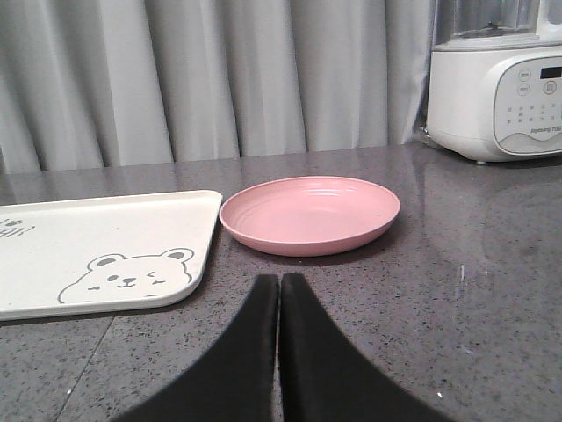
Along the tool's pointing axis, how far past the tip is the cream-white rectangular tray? 0.307 m
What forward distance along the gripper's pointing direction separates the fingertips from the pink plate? 0.367 m
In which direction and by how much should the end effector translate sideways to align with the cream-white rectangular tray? 0.163 m left
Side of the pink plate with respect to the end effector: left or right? right
